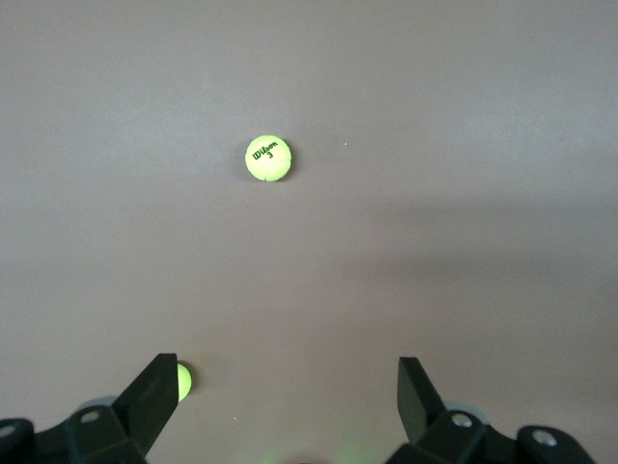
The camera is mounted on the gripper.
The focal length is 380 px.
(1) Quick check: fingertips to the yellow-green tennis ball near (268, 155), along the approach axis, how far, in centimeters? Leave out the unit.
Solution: 39.3
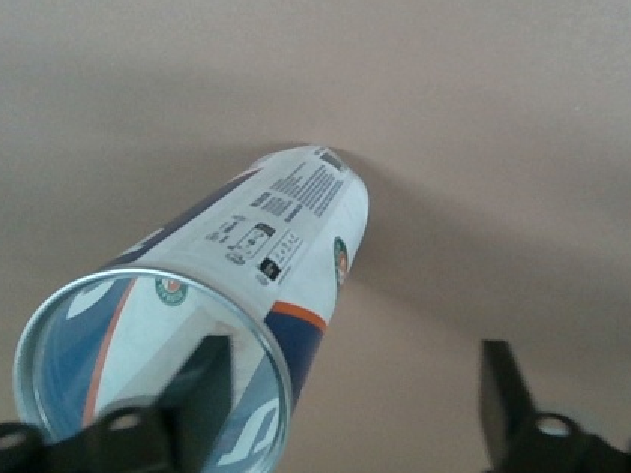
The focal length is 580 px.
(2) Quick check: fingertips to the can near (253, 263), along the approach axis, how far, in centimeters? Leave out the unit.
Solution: 1.1
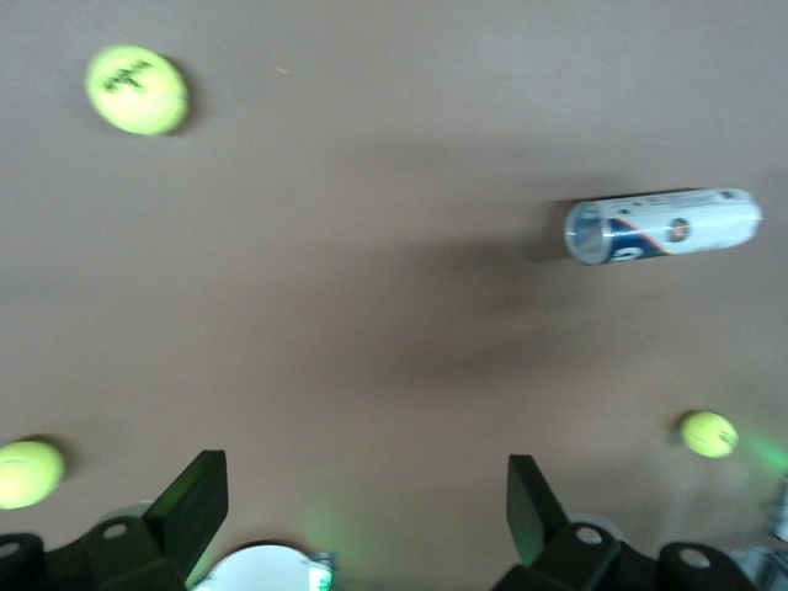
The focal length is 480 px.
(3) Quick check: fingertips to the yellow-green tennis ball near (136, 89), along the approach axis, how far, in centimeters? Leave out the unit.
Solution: 22.8
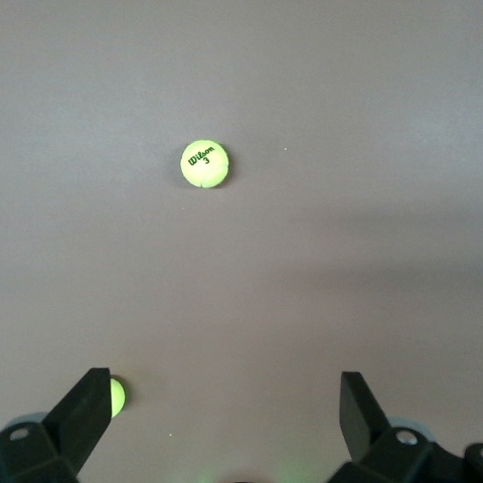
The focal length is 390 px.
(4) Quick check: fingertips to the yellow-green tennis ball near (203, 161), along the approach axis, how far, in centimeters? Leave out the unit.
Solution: 39.1
